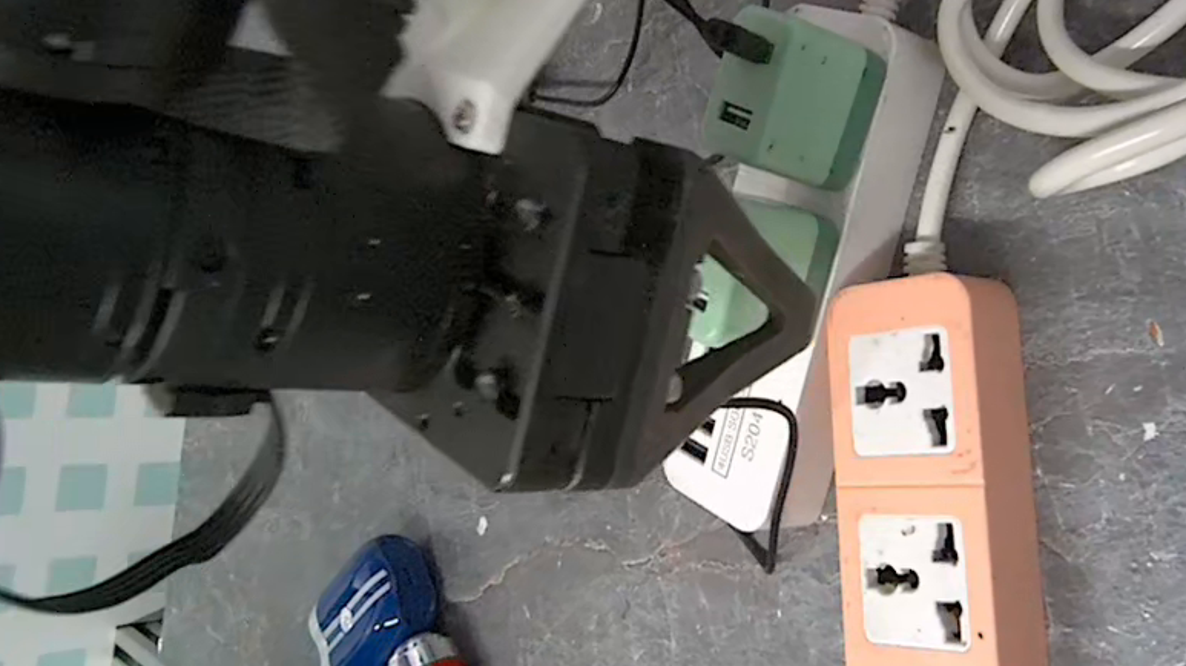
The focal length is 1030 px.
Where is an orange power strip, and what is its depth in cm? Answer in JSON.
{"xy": [944, 590], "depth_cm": 28.5}
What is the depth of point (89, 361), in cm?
15.3
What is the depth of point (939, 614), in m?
0.286
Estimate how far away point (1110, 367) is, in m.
0.291
